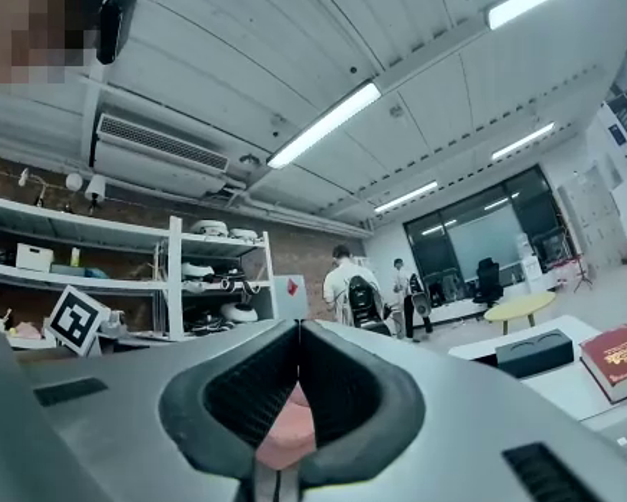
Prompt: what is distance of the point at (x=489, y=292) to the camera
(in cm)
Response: 375.3 centimetres

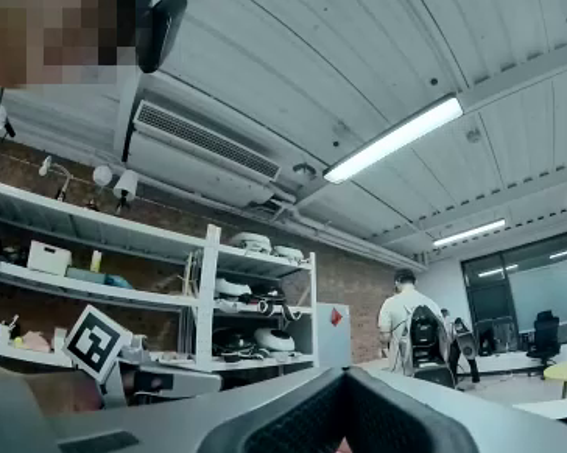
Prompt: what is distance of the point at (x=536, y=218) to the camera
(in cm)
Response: 301.2 centimetres

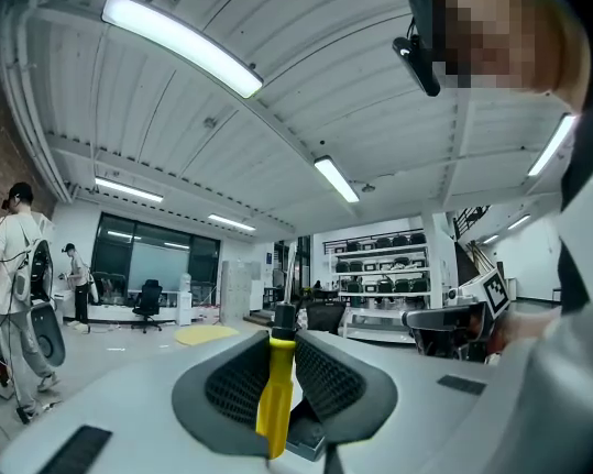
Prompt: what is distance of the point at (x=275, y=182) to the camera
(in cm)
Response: 289.9 centimetres

